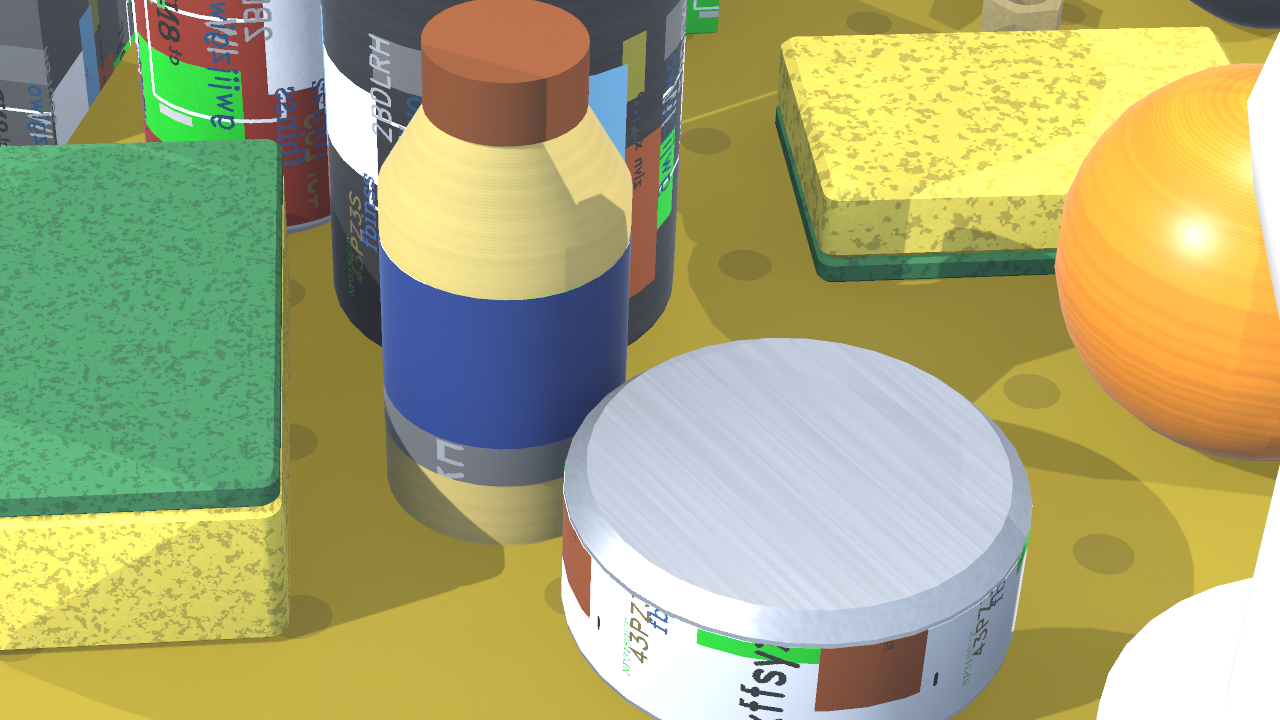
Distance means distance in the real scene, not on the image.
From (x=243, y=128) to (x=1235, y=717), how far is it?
257mm

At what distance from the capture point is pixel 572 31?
0.458 meters

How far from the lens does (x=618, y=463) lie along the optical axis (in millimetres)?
462

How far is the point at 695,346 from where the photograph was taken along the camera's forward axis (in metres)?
0.549

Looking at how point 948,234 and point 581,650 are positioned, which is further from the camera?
point 948,234

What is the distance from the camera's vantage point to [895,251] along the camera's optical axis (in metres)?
0.565

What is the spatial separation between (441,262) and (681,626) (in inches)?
3.10

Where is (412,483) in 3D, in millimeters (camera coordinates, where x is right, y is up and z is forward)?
(-44, -24, 496)

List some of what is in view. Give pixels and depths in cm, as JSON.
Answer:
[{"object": "can", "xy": [792, 537], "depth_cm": 44.8}]

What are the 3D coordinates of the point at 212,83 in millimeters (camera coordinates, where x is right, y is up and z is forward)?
(-91, 59, 549)

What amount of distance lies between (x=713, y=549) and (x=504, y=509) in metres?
0.060

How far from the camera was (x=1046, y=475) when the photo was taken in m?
0.519

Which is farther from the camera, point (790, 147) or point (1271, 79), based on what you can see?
point (790, 147)

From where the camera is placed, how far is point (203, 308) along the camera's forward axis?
19.26 inches

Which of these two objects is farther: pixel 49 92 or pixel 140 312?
pixel 49 92

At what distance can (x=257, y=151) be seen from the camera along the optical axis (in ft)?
1.751

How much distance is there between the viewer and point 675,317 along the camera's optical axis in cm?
55.7

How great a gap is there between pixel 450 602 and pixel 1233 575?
15.1 cm
